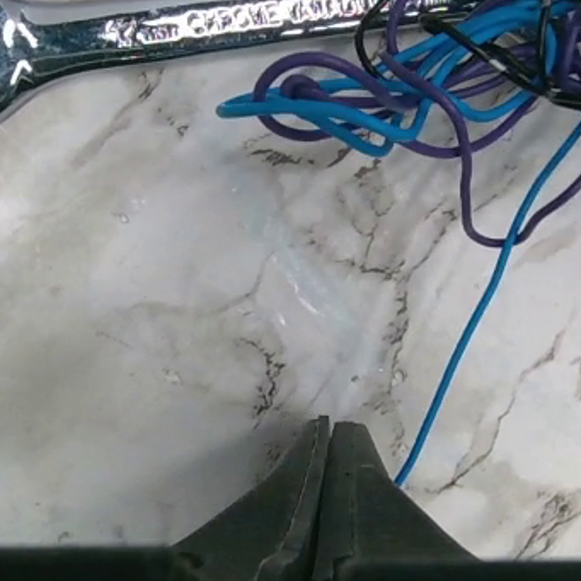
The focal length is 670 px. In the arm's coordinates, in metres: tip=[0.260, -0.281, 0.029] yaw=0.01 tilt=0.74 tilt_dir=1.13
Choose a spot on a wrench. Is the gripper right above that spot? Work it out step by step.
Wrench: pixel (23, 45)
Going straight down, the gripper lands at: (317, 421)
Error right in the image ≈ -0.055 m
Error up in the image ≈ 0.080 m
Image right, in the arm's axes = (cos(yaw), sin(yaw)) = (cos(0.01), sin(0.01)) = (1.000, 0.010)
Image up, in the arm's axes = (-sin(yaw), cos(yaw)) = (-0.010, 1.000)
Move = error right · image right + error up · image up = -0.055 · (1.000, 0.010) + 0.080 · (-0.010, 1.000) = (-0.056, 0.079) m
Goal = tip + move = (0.260, -0.281) + (-0.056, 0.079) = (0.204, -0.202) m
Length of the move = √((-0.056)² + 0.079²) = 0.097 m
Lined up (within 0.02 m)? 0.097 ≥ 0.02, so no
